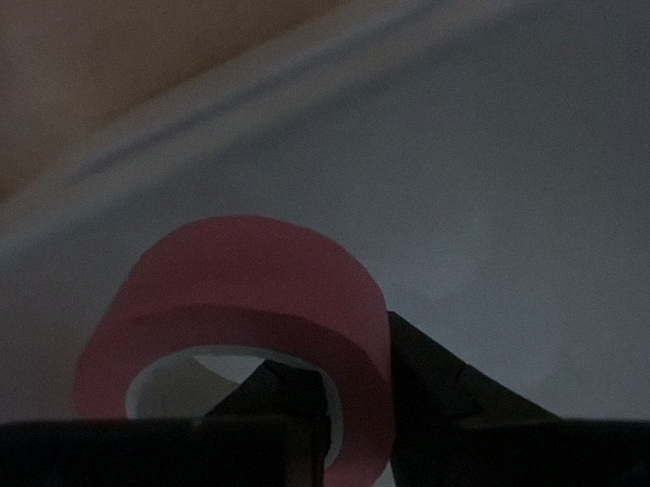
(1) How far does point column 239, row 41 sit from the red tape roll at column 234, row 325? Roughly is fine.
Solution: 0.08m
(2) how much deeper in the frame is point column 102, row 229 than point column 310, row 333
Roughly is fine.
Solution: 0.06m
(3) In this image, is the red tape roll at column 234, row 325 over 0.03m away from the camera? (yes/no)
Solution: yes
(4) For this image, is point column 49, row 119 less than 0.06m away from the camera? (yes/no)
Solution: no
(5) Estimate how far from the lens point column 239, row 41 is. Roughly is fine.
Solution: 0.11m
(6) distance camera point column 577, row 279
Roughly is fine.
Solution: 0.18m
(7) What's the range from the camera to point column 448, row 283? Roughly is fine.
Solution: 0.17m
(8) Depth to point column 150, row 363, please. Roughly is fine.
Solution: 0.07m
